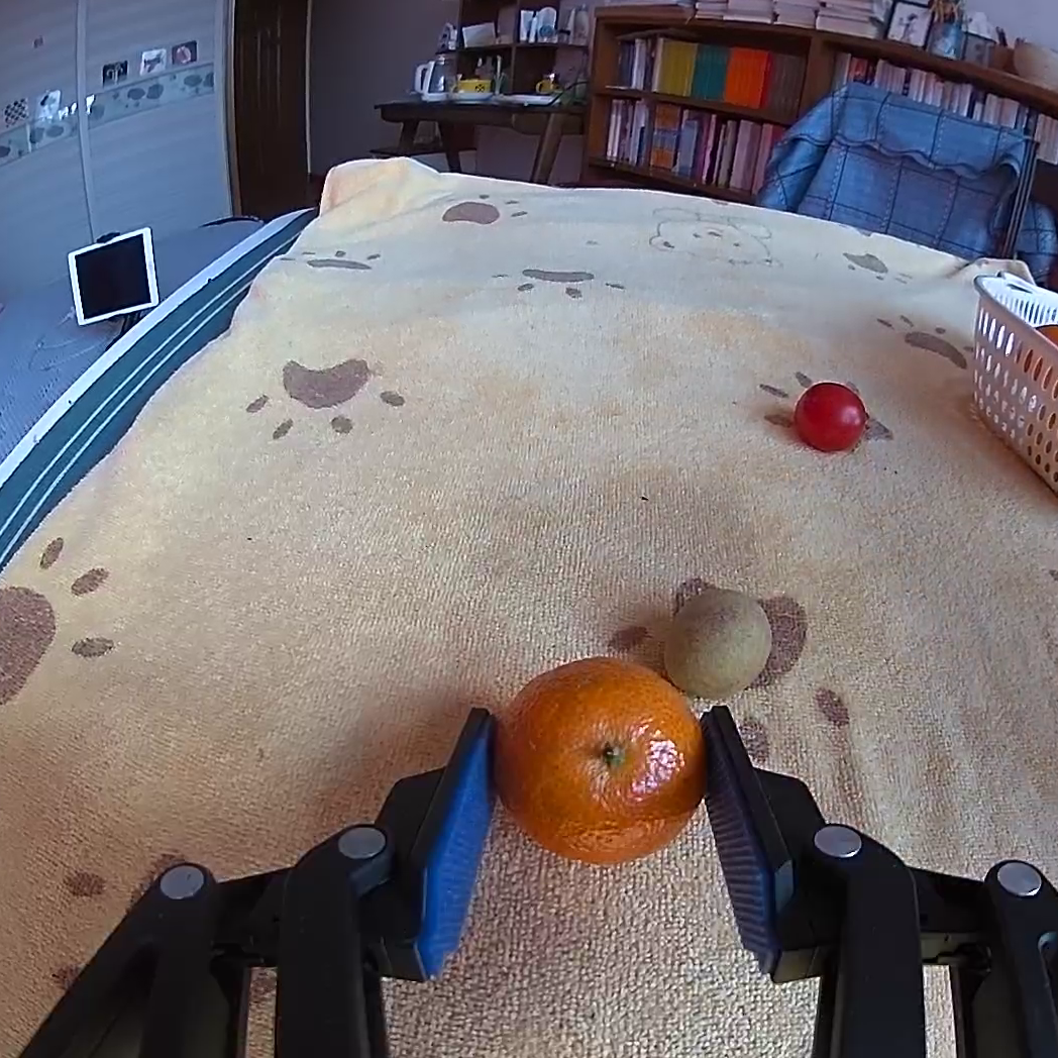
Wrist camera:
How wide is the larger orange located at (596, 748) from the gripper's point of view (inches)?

1.5 inches.

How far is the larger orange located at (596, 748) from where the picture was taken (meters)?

0.102 meters.

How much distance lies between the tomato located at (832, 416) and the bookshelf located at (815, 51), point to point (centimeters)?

149.4 centimeters.

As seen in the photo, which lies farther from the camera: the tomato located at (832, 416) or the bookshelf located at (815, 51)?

The bookshelf.

